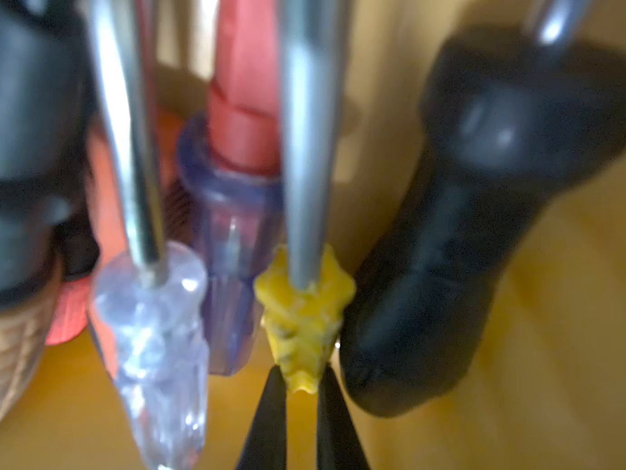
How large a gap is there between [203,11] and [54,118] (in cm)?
3.2

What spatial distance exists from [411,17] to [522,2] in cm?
1.8

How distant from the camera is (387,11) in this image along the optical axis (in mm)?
58

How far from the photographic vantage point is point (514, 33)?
52mm

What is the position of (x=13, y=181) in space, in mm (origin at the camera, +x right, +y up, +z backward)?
(-51, 8, -48)

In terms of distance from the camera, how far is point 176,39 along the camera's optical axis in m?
0.058

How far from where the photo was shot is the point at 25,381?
0.075 metres

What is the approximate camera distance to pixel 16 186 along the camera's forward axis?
0.158 feet

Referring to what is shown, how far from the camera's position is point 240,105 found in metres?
0.053

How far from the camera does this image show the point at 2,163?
0.045m

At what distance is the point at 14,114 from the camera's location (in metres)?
0.041

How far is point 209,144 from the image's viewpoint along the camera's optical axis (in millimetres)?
59

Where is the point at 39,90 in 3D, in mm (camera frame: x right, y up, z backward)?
(-41, 20, -42)

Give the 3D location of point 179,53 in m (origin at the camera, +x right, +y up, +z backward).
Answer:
(-0.028, 0.035, -0.060)

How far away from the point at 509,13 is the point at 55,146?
8.0 cm

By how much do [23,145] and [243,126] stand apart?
0.035 metres
